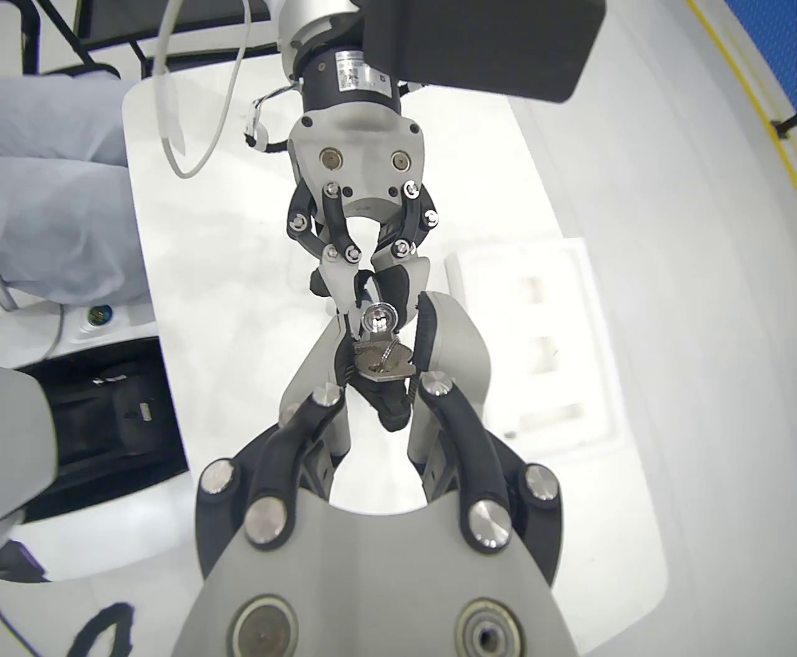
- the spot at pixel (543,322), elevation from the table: 0.9 inches
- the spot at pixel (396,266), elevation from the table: 9.7 inches
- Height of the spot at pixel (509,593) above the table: 13.8 inches
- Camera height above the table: 15.9 inches
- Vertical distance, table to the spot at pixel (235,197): 0.0 inches
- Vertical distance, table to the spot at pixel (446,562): 13.6 inches
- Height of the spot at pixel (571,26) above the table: 13.7 inches
